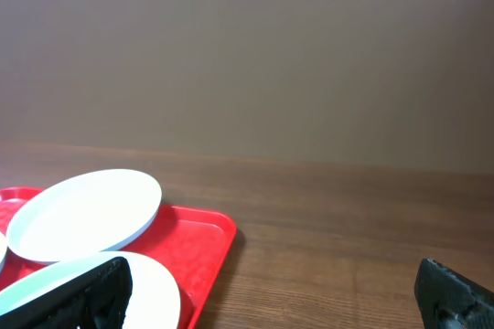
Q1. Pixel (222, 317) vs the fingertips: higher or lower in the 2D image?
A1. Lower

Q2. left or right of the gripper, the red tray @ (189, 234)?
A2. Left

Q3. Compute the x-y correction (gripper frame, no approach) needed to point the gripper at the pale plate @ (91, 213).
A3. 261 millimeters to the left, 168 millimeters down

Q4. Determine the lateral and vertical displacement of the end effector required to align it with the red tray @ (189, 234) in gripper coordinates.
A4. 114 millimeters to the left, 180 millimeters down

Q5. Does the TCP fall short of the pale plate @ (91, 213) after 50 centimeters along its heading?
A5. No

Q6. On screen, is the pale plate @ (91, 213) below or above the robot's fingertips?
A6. Above

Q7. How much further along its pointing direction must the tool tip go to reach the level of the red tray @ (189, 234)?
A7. 248 millimeters

